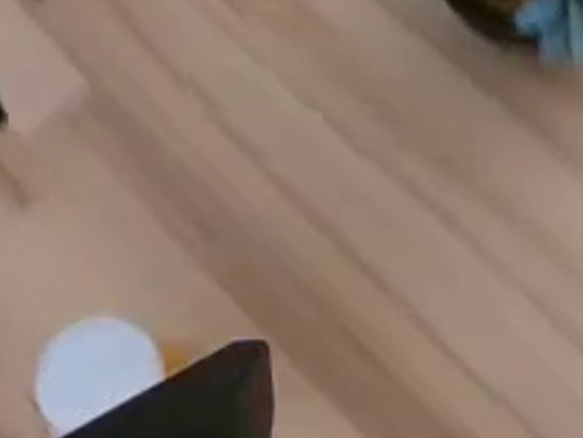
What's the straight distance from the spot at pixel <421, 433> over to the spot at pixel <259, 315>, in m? 0.086 meters
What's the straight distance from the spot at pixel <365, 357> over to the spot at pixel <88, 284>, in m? 0.128 meters
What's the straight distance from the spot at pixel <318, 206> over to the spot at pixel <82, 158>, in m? 0.113 meters
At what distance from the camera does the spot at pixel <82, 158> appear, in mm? It's roughly 442 millimeters from the lens.
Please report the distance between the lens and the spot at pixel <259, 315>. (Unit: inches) Roughly 15.9 inches.
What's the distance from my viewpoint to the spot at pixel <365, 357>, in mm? It's about 389 millimeters away.
